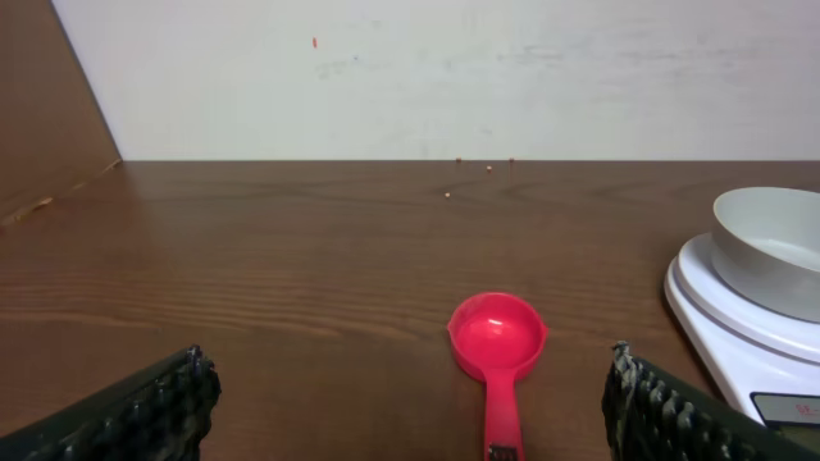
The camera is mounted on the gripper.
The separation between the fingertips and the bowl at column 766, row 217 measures three hundred sixty-seven millimetres.
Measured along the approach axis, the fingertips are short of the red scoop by one hundred seventy-three millimetres.
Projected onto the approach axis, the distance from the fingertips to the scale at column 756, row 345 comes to one hundred thirty-seven millimetres.
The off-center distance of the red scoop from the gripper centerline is sixty-two millimetres right.
